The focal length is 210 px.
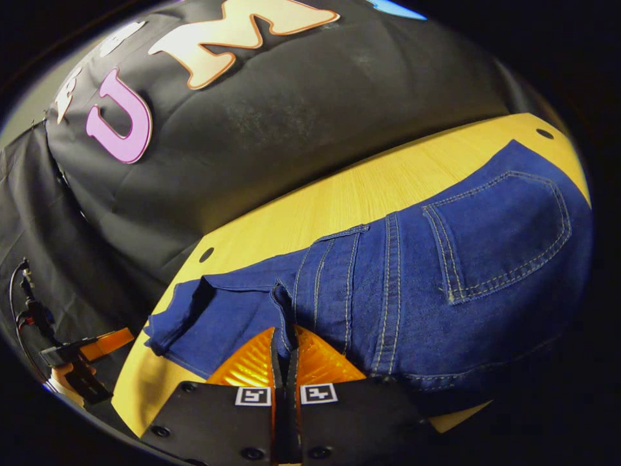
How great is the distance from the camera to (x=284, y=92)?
0.312 metres

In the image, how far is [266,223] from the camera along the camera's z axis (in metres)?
0.435

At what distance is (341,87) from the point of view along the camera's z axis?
30.2 centimetres

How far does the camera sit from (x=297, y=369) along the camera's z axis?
79 mm

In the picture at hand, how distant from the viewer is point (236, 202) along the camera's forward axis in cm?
52.1

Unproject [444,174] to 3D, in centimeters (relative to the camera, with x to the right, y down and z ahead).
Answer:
(19.5, -9.5, 24.1)

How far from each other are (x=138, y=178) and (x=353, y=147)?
23.34 inches

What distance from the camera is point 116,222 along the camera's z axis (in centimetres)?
54.3

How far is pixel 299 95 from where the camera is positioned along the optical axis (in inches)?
12.54

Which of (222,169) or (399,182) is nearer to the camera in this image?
(399,182)

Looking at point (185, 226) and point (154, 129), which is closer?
point (154, 129)

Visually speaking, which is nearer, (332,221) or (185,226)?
(332,221)

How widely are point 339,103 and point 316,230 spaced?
0.287m

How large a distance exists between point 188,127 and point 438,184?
49.9 cm

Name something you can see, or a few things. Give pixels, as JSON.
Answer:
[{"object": "jeans", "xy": [419, 284]}, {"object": "back pocket", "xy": [502, 226]}]

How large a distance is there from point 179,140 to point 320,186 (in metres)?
0.359

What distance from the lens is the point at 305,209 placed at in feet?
1.278

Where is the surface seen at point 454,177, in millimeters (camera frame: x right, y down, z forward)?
(201, -87, 224)
